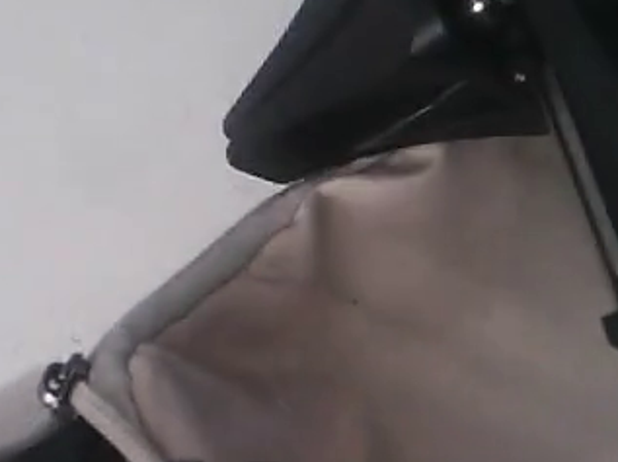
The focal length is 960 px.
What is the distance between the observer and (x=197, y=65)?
1.682 ft

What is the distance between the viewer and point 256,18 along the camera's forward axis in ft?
1.745

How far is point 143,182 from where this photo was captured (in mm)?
461

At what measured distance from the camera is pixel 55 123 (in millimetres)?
497

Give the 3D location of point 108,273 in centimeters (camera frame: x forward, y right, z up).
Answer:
(42.7, -9.1, -1.9)

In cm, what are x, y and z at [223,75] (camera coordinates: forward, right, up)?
(50.5, -4.5, 8.2)

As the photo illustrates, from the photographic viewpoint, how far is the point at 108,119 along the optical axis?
0.493 meters

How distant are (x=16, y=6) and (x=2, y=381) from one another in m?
0.268

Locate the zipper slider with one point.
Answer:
[59,383]

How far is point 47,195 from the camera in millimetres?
464

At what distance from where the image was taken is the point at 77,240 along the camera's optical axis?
443mm

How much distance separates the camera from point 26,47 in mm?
543
